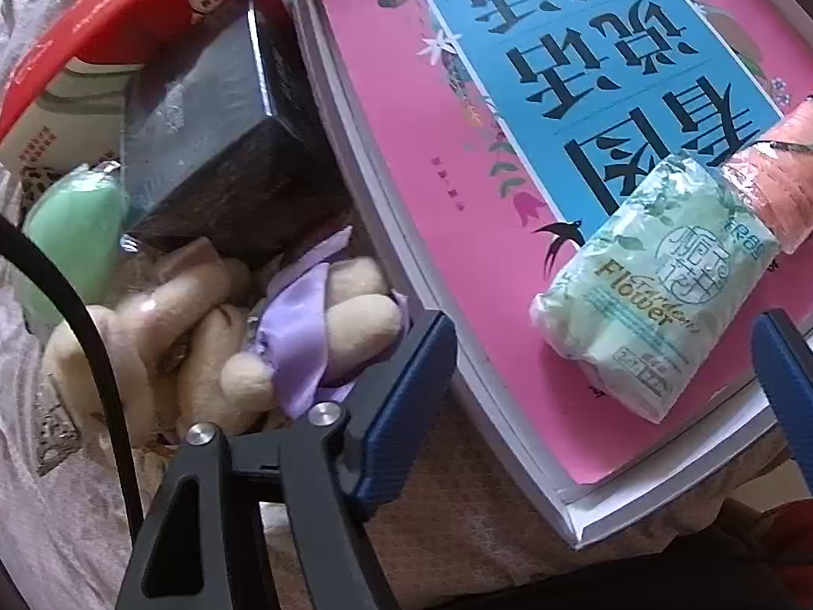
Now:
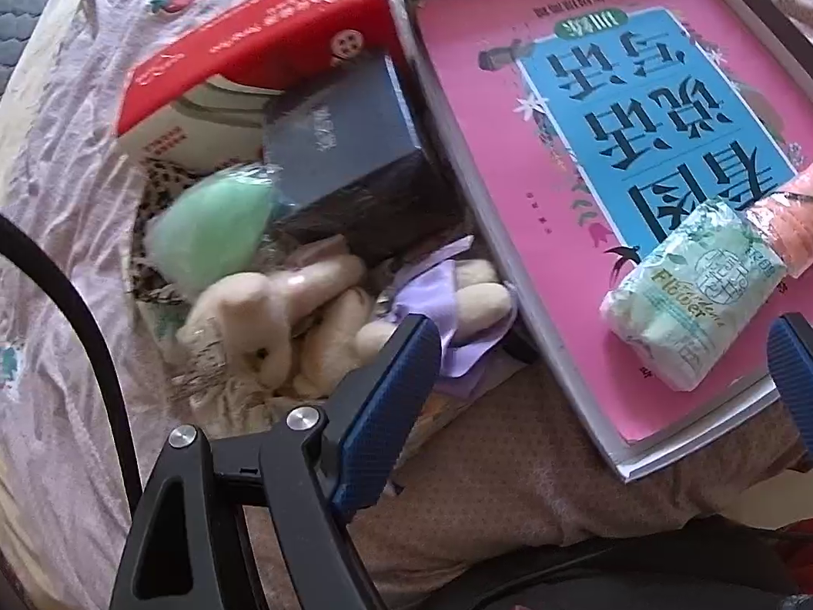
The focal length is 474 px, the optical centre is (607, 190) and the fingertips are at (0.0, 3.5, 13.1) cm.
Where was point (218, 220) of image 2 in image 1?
[60, 238]
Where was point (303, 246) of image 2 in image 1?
[165, 256]
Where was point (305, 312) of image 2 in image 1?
[165, 345]
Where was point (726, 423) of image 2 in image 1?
[709, 457]
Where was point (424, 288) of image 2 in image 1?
[290, 307]
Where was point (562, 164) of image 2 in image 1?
[477, 117]
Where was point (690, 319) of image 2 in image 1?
[652, 328]
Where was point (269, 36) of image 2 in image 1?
[125, 1]
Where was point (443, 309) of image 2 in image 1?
[309, 337]
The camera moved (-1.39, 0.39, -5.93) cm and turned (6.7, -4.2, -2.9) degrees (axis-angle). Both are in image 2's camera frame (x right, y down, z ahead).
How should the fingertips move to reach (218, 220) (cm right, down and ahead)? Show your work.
Match in image 1: (60, 238)
Lens distortion: too large to triangulate
Depth ≈ 13.8 cm
Right of the camera ≈ -15.2 cm
Down from the camera ≈ 1.2 cm
Offset = (right, down, depth) − fingertips = (-15.2, 1.2, 13.8) − (0.0, 3.5, 13.1) = (-15.2, -2.3, 0.7) cm
Between the fingers? no
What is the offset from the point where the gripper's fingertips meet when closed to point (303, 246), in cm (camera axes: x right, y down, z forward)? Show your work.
Match in image 1: (165, 256)
Lens distortion: too large to triangulate
Depth ≈ 17.8 cm
Right of the camera ≈ -13.5 cm
Down from the camera ≈ 2.5 cm
Offset = (right, down, depth) − fingertips = (-13.5, 2.5, 17.8) − (0.0, 3.5, 13.1) = (-13.5, -1.0, 4.7) cm
Between the fingers? no
